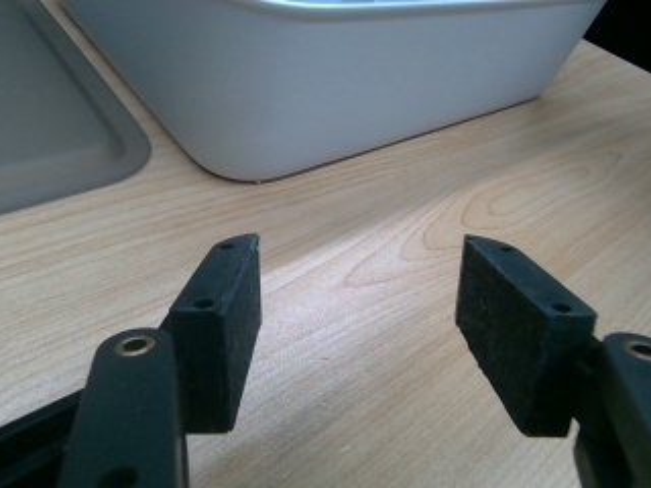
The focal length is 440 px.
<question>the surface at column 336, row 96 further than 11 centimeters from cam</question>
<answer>Yep</answer>
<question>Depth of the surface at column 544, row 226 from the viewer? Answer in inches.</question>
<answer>9</answer>
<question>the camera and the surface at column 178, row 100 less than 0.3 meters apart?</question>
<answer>Yep</answer>
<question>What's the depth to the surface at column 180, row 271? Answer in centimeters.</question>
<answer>15</answer>
